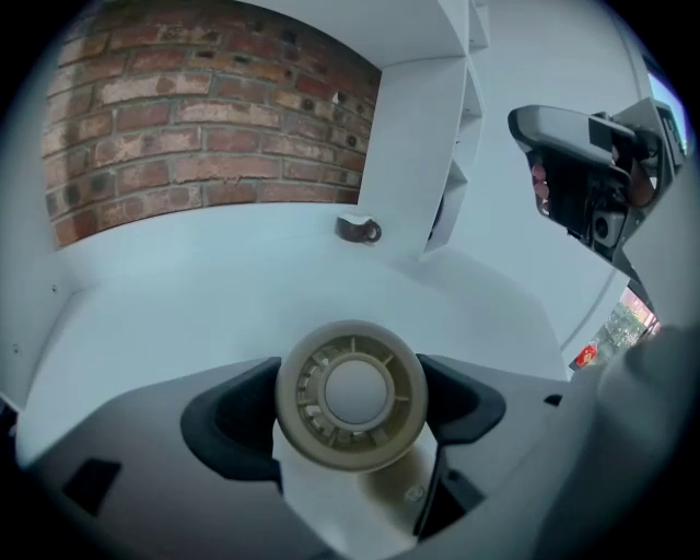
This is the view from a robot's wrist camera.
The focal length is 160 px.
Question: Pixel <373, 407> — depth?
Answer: Approx. 6.3 centimeters.

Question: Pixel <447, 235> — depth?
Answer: Approx. 55.0 centimeters.

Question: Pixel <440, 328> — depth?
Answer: Approx. 21.7 centimeters.

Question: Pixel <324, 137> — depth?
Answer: Approx. 38.5 centimeters.

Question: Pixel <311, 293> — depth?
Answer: Approx. 23.5 centimeters.

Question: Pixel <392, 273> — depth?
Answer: Approx. 32.4 centimeters.

